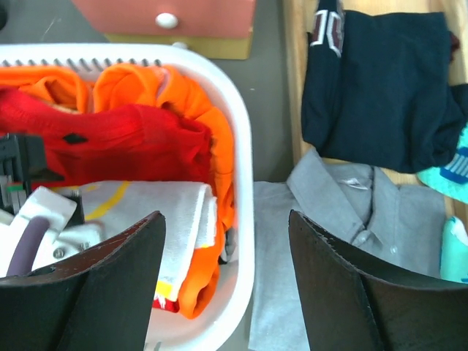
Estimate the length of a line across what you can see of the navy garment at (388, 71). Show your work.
Physical size: about 22.1 cm
Edge pixels: (377, 166), (396, 13)
Apparent size = sqrt((396 - 377)^2 + (166 - 13)^2) = 154 px
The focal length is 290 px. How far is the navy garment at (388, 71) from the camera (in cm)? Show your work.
Depth = focal length * physical size / apparent size = 290 * 22.1 / 154 = 41.6 cm
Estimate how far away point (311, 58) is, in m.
0.344
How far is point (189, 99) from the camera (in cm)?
26.4
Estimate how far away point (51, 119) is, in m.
0.251
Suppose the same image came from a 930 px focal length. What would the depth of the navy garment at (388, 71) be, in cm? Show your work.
Depth = focal length * physical size / apparent size = 930 * 22.1 / 154 = 133.5 cm
